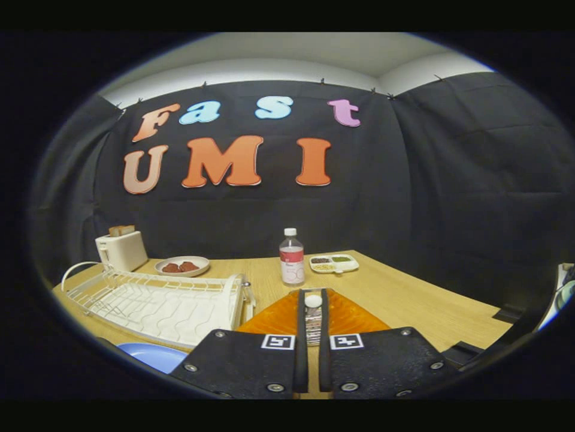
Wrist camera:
camera range to the orange basket at pixel <350, 317>:
0.089 m
depth of the spot at pixel <274, 94>:
0.748 m
the spot at pixel <395, 266> z distance from camera:
0.856 m
3D dist the orange basket at pixel <350, 317> to the rack at pixel <157, 303>:
0.437 m
distance between the spot at pixel <274, 94> and the spot at pixel <262, 293>:
0.916 m
d(the spot at pixel <395, 266>, the spot at pixel <260, 153>):
0.878 m
the rack at pixel <157, 303> depth estimate:
0.328 m
depth of the spot at pixel <262, 293>:
0.454 m
